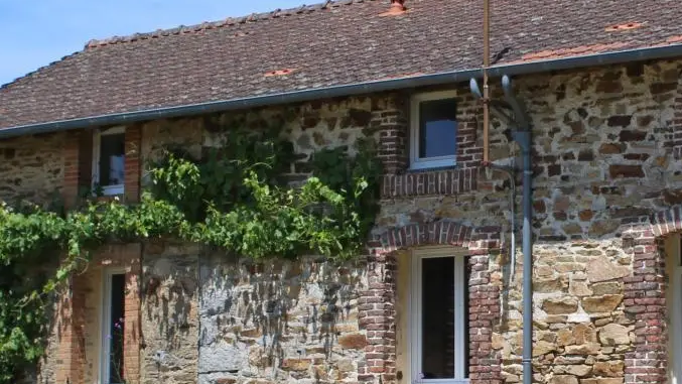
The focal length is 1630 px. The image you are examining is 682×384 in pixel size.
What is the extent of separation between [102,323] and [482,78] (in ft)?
19.2

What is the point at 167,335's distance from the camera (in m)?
17.4

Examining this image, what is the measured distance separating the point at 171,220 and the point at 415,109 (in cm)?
295

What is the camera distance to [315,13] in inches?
781

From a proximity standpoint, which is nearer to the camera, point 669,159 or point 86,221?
point 669,159

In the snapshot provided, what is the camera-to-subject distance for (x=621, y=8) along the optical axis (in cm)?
1599

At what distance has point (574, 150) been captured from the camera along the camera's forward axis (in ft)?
48.5

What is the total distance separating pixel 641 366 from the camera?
1421 cm

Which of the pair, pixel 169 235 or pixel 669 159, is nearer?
pixel 669 159

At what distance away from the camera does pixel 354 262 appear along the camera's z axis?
52.7 feet

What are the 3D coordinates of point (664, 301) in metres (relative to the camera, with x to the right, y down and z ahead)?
(2.86, 0.98, 14.29)

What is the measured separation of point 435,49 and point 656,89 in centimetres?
281

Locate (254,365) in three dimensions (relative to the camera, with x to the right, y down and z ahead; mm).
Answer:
(-867, 1749, 16660)

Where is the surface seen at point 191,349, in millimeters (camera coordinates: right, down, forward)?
(-1538, 1631, 17192)

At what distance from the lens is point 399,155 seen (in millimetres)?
15990

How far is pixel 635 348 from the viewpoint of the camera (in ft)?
46.8

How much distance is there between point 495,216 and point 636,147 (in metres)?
1.56

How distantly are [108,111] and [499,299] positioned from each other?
5.31 m

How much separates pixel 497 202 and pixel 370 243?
1.44 m

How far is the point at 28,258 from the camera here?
1867cm
